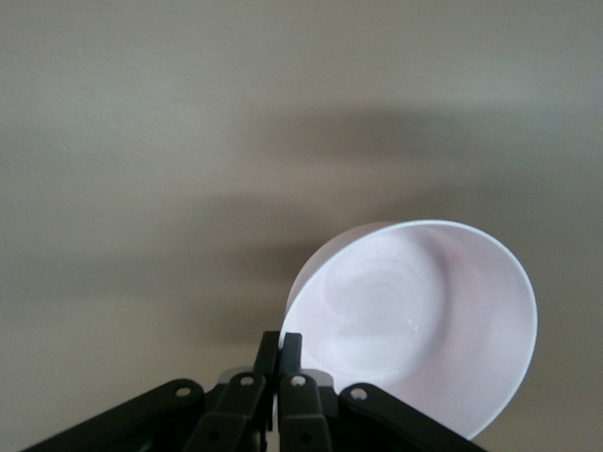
> distance from the pink bowl @ x=423, y=319 to point x=103, y=249? Round it. Write numbers in words.
twenty-two centimetres
> Depth reading at point x=425, y=136? Round it. Write numbers in words.
twenty-five centimetres
> Estimate how far from the lens the pink bowl @ x=423, y=319 is. Round it. Write numbers in words.
nineteen centimetres
